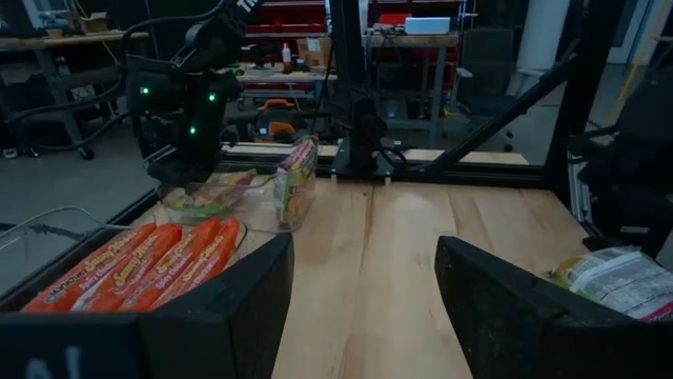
1. If the orange-red Maruchan packet at (55, 300) slid straight away from the gripper, which way would it move across this image, left or right?
Left.
2. Relative to the gripper in the camera image, which side does the orange-red Maruchan packet at (55, 300) leave unoccupied, left or right?
Right.
3. Suppose you stand behind the camera facing the same way. Which shoulder, right or left, is the orange spicy chicken packet at (169, 267) farther from?
Right.
